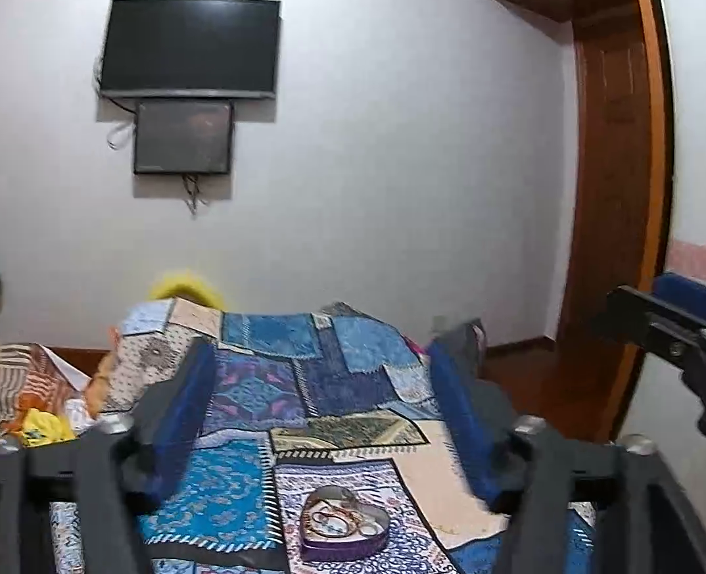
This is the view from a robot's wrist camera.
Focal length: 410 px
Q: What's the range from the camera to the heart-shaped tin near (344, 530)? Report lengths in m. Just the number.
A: 0.38
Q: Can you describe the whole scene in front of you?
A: I see a room with pale walls and a bed covered in a patterned cloth of blue, cream and other colours. An open container of jewellery-like items rests on it, with dark screens on the wall beyond and brown woodwork on the right. Black and blue gripper parts show at the edges of my view.
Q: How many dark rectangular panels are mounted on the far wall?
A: There are two of them.
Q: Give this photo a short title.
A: Trinkets on a patchwork bed
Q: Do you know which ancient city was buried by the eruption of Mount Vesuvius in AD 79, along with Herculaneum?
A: The city of Pompeii was buried in that eruption.
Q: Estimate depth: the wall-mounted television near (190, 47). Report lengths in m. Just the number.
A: 1.26
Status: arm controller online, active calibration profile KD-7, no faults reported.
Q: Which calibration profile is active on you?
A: Profile KD-7
